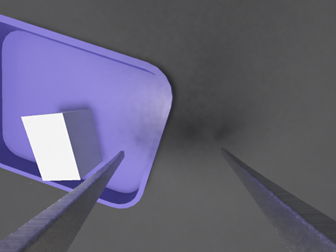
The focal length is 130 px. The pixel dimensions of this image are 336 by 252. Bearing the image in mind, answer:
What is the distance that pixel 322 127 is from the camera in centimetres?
14.2

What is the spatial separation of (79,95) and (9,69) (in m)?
0.094

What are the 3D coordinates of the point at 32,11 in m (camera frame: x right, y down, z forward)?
(-0.152, -0.129, 0.144)

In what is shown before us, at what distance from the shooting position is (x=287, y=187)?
16.1 centimetres

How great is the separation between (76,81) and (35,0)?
0.094m

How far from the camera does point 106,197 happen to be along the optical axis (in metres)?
0.170

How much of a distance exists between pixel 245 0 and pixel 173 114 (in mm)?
131

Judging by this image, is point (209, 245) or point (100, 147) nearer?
point (100, 147)

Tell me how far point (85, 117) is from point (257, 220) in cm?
25.9

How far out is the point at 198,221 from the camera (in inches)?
7.30

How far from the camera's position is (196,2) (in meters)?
0.128

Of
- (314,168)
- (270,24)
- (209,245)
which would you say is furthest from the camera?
(209,245)

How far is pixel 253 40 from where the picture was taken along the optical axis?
13.0 centimetres

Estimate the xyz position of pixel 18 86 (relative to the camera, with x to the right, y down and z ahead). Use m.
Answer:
(-0.190, -0.050, 0.163)

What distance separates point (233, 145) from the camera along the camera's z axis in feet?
0.511

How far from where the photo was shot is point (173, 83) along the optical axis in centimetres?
14.7
